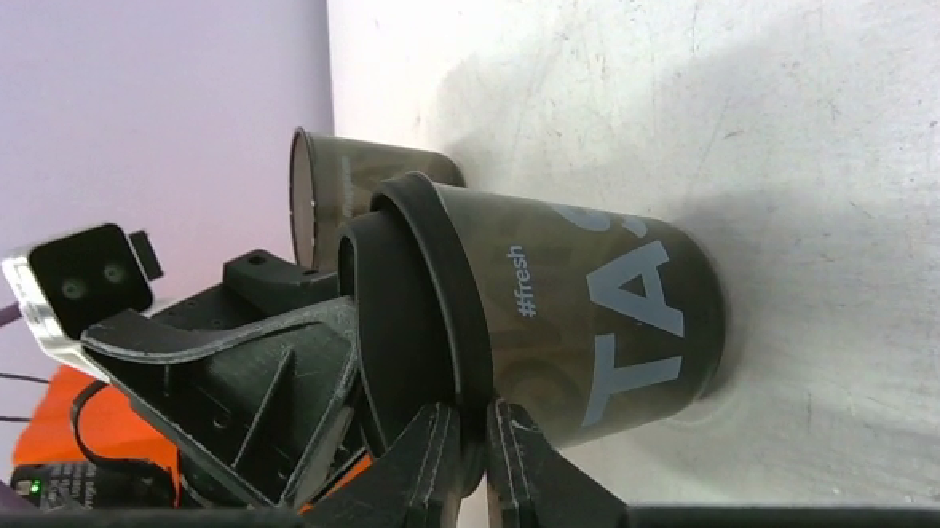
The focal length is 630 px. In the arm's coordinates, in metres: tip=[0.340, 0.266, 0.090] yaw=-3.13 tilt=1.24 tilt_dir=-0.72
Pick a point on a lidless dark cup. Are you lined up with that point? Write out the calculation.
Lidless dark cup: pixel (339, 173)
Spot straight below the gripper: (577, 379)
Error right in the image ≈ -0.197 m
Error up in the image ≈ 0.059 m
Image right, in the arm's axes = (cos(yaw), sin(yaw)) = (cos(-3.13), sin(-3.13)) = (-1.000, -0.012)
Image up, in the arm's axes = (-sin(yaw), cos(yaw)) = (0.012, -1.000)
Move = error right × image right + error up × image up = -0.197 × (-1.000, -0.012) + 0.059 × (0.012, -1.000) = (0.198, -0.057) m
Target = tip + move = (0.340, 0.266) + (0.198, -0.057) = (0.538, 0.209) m
Distance to move = √(0.198² + (-0.057)²) = 0.206 m
Lined up (within 0.02 m)? 0.206 ≥ 0.02, so no
